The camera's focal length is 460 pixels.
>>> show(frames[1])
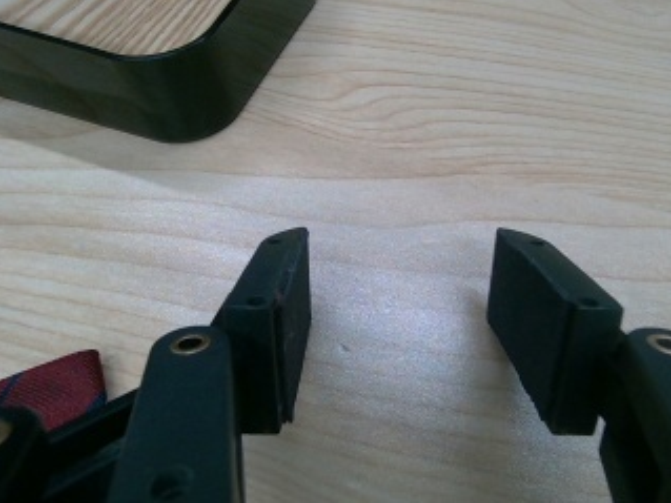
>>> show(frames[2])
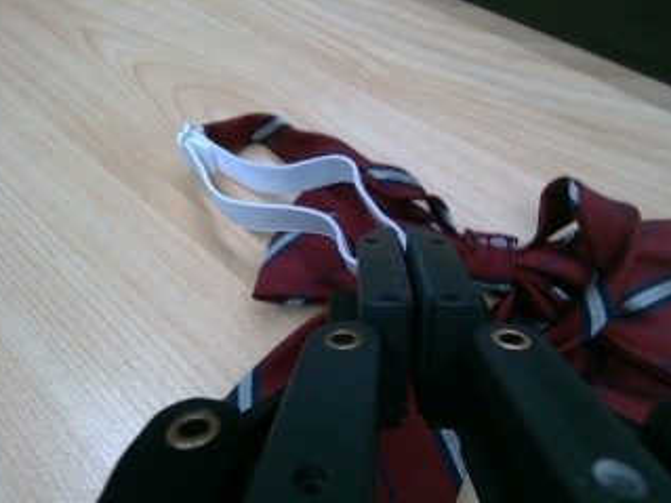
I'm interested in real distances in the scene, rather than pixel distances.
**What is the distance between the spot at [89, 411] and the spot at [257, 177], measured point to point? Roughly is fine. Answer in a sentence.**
I get 9 centimeters.

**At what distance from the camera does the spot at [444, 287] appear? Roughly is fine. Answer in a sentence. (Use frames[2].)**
Its depth is about 8 centimeters.

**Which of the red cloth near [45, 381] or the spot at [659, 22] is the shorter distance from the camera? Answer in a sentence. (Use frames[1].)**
That's the red cloth near [45, 381].

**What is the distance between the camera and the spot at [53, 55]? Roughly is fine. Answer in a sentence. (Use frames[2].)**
I'd say 23 centimeters.

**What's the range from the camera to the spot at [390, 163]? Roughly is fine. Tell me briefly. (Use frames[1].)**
Maybe 13 centimeters.

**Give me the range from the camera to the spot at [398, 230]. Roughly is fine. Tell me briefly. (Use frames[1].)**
12 centimeters, roughly.

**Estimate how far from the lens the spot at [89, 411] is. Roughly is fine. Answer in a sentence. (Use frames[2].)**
The spot at [89, 411] sits about 13 centimeters away.

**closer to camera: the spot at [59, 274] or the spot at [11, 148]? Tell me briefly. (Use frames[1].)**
Looks like the spot at [59, 274].

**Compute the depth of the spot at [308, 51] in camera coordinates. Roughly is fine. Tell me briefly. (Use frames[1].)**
Roughly 16 centimeters from the viewpoint.

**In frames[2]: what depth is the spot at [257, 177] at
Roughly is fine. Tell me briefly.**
17 centimeters.

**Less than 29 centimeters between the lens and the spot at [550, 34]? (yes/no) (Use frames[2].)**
Yes

